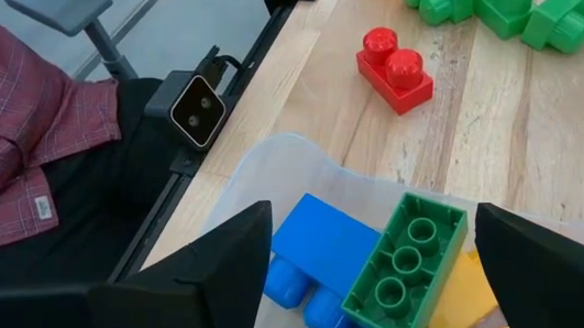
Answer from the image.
How should the jaws travel relative to themselves to get to the green brick seen at 579,9? Report lengths in metres. 0.168 m to the right, 0.066 m up, 0.192 m forward
